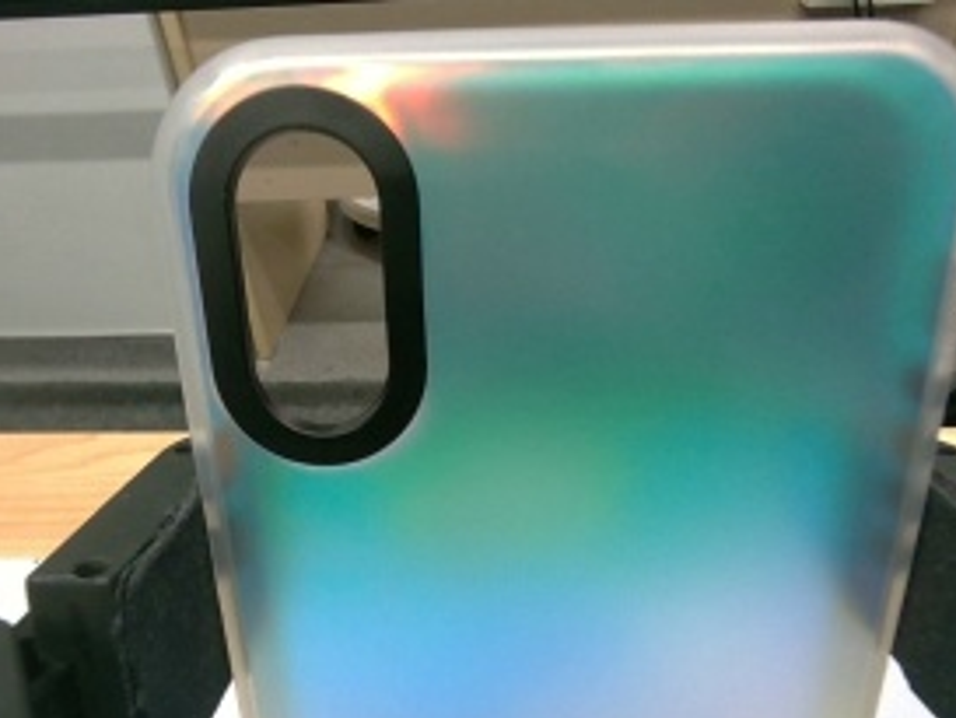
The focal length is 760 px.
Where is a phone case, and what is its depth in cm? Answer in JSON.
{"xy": [586, 474], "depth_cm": 6.9}
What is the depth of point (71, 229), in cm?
131.1
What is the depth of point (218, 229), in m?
0.060
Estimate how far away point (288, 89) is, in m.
0.056
